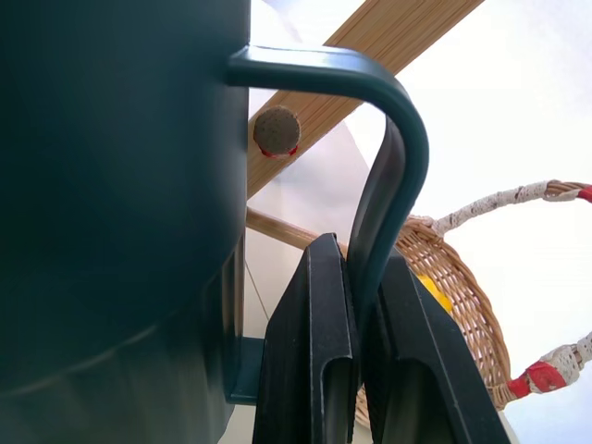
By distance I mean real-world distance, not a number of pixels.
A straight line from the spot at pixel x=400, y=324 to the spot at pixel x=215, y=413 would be 0.059 m long.
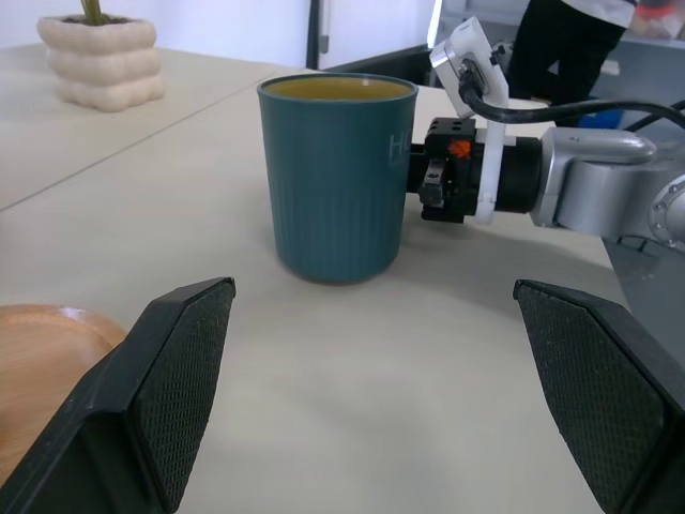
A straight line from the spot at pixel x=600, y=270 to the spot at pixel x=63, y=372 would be 0.288 m long.
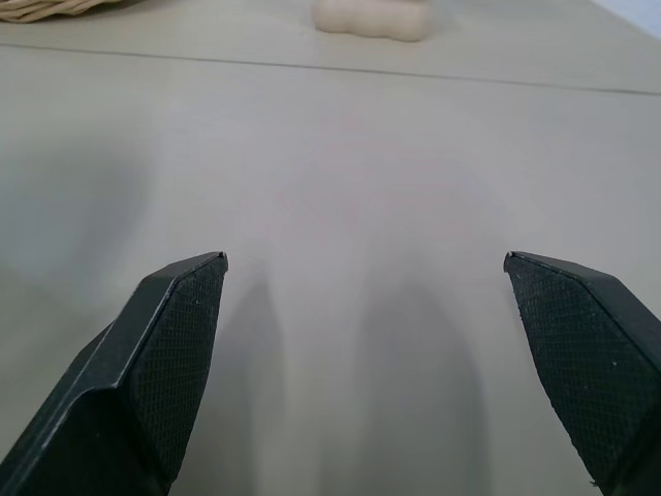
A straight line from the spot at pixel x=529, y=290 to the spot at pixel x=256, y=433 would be 0.071 m long.
